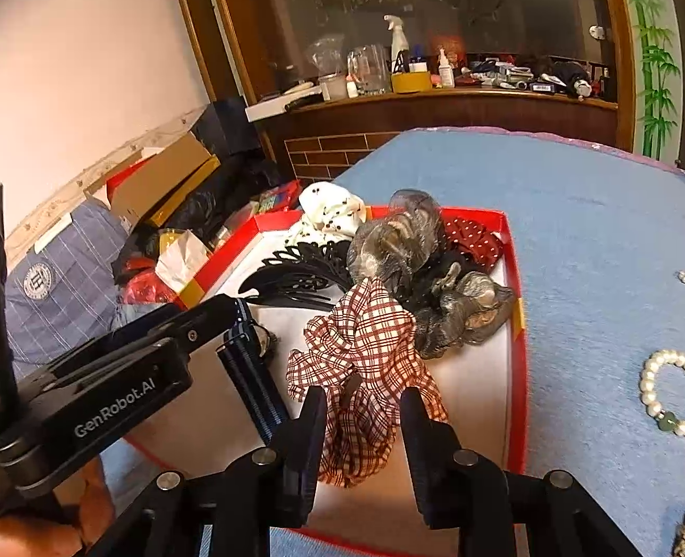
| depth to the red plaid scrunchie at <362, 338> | 13.4 cm |
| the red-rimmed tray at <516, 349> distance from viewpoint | 16.0 cm |
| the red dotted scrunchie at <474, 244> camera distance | 20.4 cm |
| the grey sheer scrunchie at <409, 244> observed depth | 17.8 cm |
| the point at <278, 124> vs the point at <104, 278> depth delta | 18.1 cm |
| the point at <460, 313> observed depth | 16.0 cm |
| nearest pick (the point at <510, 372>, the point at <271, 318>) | the point at <510, 372> |
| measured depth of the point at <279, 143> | 116.2 cm |
